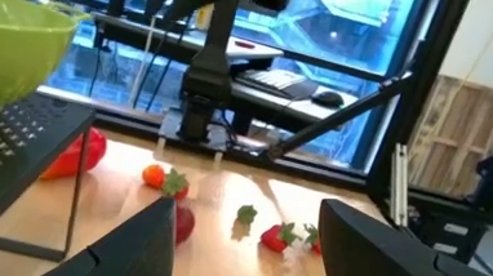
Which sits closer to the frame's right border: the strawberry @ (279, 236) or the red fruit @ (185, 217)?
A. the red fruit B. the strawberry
B. the strawberry
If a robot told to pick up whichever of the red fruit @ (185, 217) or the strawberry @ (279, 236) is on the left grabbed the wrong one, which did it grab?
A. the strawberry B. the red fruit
A. the strawberry
